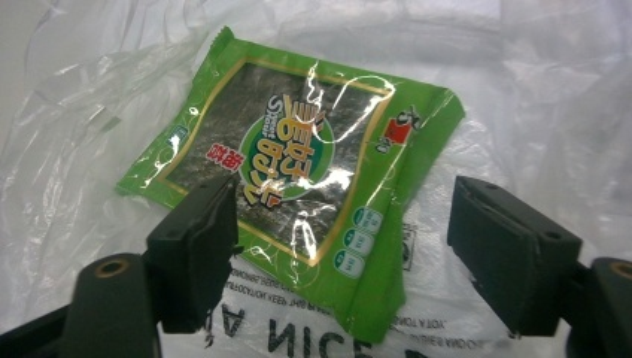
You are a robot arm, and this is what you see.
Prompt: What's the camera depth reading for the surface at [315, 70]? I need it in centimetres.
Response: 16.8 cm

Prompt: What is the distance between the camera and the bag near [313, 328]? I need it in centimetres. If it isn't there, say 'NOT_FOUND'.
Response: 14.3 cm

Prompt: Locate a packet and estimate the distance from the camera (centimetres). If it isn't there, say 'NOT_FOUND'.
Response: [297, 157], 15.6 cm

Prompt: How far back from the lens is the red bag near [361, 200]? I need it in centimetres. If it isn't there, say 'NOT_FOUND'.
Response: NOT_FOUND

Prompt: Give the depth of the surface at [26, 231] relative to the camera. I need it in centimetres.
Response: 20.4 cm

